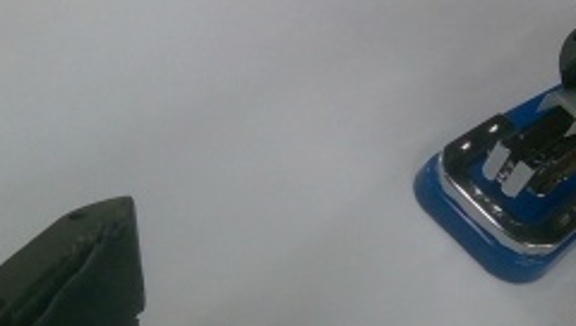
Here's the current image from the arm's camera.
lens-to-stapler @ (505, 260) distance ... 173 mm
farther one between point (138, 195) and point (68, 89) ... Point (68, 89)
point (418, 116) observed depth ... 226 mm
